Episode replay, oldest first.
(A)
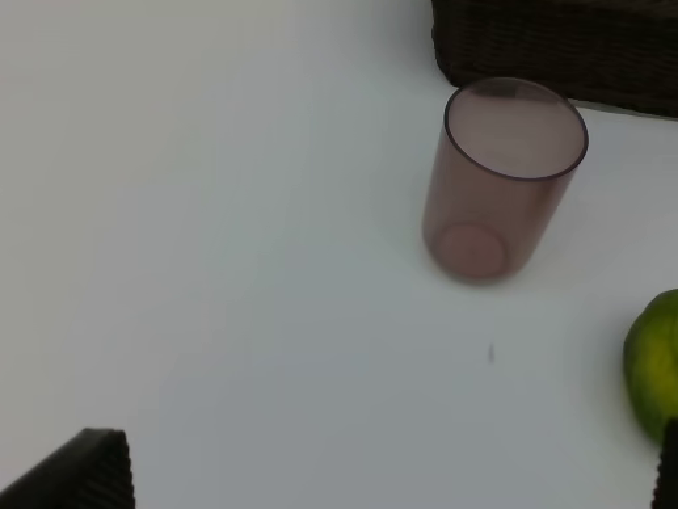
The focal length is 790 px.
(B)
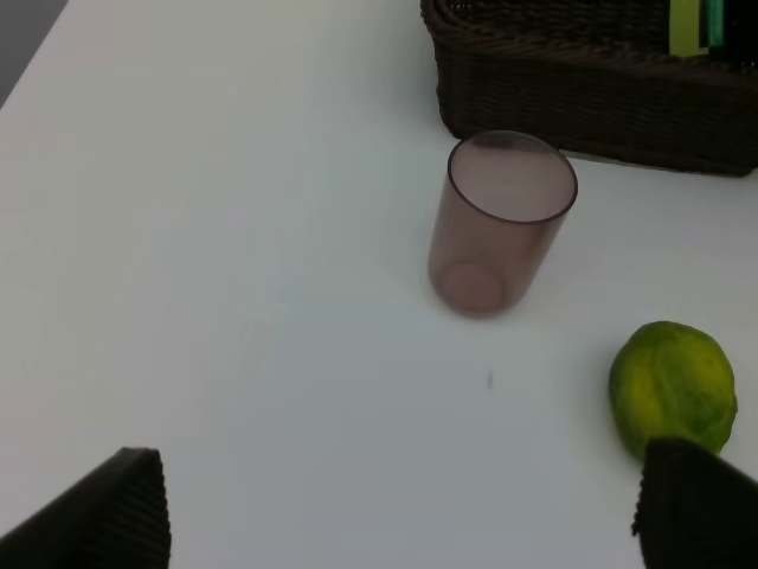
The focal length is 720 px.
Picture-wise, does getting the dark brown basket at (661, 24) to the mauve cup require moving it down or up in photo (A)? down
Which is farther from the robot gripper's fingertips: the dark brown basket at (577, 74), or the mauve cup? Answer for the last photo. dark brown basket
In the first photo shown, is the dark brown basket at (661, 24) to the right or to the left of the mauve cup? right
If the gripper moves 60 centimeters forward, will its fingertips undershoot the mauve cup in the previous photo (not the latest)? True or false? False
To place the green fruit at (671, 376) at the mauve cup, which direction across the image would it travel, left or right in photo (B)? left
